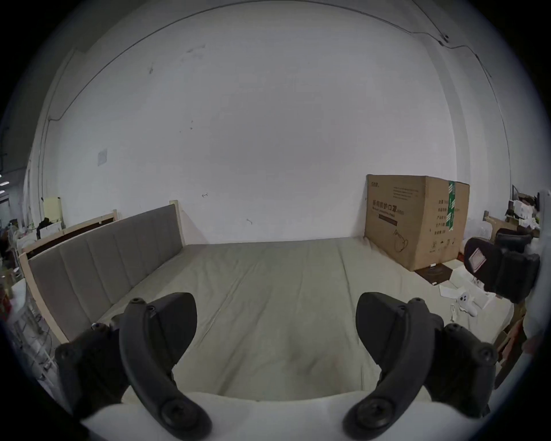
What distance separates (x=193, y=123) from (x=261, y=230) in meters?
1.00

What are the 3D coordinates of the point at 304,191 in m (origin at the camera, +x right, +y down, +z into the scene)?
(0.209, -0.215, 1.158)

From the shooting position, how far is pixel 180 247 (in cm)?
114.3

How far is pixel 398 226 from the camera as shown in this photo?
0.78m

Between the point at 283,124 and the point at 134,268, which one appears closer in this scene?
the point at 134,268

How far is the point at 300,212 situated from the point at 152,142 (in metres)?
1.40

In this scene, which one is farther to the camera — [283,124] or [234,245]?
[234,245]

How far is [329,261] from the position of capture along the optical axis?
86.8 centimetres

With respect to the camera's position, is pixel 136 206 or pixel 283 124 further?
pixel 136 206

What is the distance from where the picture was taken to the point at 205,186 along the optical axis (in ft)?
3.77

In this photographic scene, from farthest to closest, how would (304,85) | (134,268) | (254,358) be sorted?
(304,85) → (134,268) → (254,358)

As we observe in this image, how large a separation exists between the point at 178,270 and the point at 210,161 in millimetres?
793

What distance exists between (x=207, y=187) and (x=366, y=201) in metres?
1.25

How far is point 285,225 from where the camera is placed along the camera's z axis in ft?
4.01

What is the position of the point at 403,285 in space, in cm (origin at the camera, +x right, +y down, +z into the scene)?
(58.1, 29.3, 55.2)

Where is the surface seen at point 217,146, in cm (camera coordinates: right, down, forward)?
(-42.9, -54.8, 107.6)

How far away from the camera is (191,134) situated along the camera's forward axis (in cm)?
104.6

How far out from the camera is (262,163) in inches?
43.61

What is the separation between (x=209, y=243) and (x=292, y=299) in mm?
911

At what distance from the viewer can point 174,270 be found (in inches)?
32.57

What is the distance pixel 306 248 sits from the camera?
1063 mm

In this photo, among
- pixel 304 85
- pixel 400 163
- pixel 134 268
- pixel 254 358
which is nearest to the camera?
pixel 254 358

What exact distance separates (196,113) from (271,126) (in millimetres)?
612
